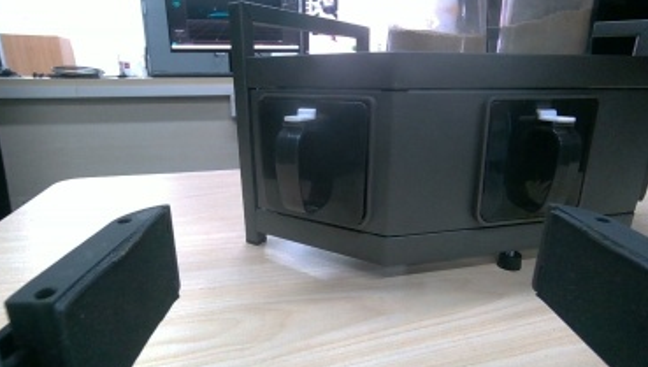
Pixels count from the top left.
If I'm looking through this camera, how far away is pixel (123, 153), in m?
1.467 metres
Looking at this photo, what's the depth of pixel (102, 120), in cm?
141.1 centimetres
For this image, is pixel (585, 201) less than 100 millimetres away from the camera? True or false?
False
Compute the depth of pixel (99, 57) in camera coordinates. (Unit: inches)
126.9 inches
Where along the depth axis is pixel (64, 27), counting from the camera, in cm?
311.4 centimetres
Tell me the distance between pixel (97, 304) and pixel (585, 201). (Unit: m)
0.294 metres
